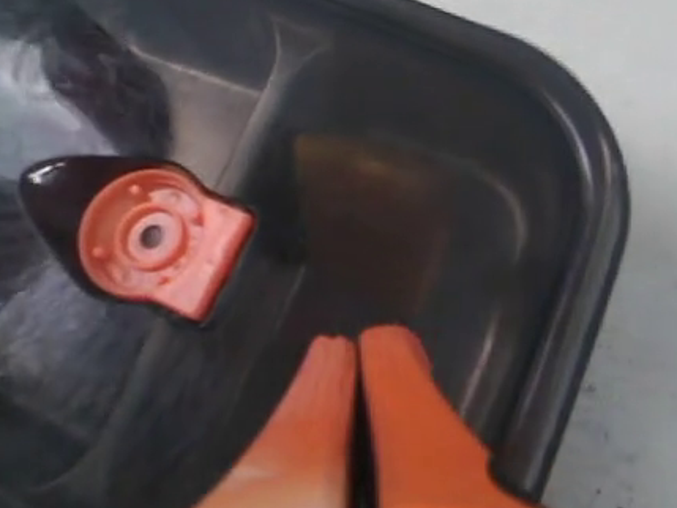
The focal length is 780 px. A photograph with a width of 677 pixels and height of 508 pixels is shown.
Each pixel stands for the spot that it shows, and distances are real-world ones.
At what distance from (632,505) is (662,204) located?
0.084 meters

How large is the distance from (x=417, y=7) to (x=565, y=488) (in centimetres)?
13.3

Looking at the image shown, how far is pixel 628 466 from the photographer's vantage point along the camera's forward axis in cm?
21.4

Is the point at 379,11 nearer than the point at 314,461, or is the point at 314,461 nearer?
the point at 314,461

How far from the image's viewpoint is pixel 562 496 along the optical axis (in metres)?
0.214

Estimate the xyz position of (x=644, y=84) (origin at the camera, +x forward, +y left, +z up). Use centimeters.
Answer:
(23.5, -9.4, 5.2)

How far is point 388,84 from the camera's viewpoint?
0.640ft

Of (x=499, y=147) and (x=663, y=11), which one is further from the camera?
(x=663, y=11)

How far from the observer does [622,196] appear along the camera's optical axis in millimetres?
162

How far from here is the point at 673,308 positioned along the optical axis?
220 millimetres

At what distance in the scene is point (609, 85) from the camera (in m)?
0.237

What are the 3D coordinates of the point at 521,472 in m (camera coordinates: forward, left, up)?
(0.155, -0.035, -0.042)

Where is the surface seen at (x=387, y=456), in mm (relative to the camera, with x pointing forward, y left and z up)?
(84, -5, -21)

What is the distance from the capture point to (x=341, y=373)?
103mm

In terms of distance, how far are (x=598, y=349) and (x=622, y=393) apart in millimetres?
13

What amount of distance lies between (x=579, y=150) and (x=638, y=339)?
7.9 cm

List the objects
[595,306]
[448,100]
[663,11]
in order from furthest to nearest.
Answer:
1. [663,11]
2. [448,100]
3. [595,306]

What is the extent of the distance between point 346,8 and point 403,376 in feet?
0.358

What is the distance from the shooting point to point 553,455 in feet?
0.509

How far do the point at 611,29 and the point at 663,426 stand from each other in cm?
12.0

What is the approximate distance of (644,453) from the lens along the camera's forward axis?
0.701 ft

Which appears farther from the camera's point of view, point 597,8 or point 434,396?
point 597,8

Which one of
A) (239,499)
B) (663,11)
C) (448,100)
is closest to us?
(239,499)
